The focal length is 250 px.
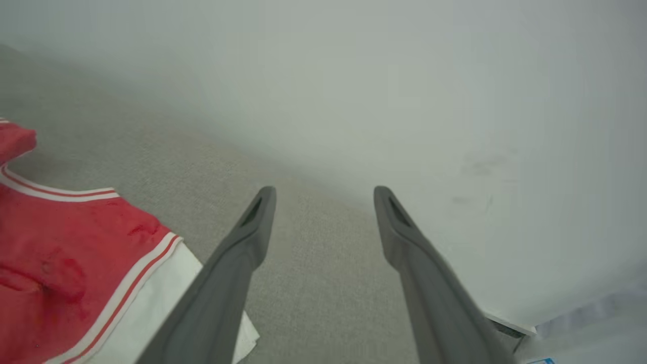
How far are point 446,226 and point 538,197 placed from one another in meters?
0.19

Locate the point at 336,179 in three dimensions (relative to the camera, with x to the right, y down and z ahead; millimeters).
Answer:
(32, 1, 582)

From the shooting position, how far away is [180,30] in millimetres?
461

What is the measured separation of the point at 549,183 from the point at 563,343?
0.57 m

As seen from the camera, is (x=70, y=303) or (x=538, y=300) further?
(x=538, y=300)

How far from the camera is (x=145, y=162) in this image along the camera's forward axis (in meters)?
0.32

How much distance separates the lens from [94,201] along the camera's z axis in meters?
0.24

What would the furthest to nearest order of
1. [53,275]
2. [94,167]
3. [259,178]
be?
[259,178] > [94,167] > [53,275]

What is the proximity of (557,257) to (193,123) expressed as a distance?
0.93m

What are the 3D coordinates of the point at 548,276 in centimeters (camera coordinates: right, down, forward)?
(58.8, 25.4, 61.4)

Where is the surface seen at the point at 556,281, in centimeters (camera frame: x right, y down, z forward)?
(61.5, 26.9, 61.7)

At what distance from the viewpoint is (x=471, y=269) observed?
2.145 feet

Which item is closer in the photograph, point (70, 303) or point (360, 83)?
point (70, 303)

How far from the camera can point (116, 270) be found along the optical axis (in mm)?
206

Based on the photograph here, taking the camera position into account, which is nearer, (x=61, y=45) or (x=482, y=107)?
(x=482, y=107)

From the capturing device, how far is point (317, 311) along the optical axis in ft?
0.88

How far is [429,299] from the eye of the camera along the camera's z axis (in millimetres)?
62

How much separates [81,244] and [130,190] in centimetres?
8.6

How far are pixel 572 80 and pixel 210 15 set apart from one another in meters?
0.63

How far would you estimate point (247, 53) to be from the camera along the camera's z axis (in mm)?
461

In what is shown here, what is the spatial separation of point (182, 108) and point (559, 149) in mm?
778

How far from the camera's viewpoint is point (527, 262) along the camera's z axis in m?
0.60

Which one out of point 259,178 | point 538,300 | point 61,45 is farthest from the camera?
point 538,300
